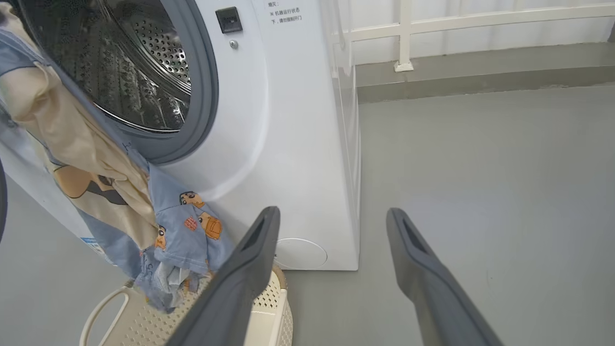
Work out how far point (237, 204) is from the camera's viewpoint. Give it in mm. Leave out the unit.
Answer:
411
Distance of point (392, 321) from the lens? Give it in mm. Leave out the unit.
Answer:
424
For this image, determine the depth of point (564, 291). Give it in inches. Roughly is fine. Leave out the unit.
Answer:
15
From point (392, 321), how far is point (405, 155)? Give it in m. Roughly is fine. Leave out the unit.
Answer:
0.44
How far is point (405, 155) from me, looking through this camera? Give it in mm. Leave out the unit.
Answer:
732
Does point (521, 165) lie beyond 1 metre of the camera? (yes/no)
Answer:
No.
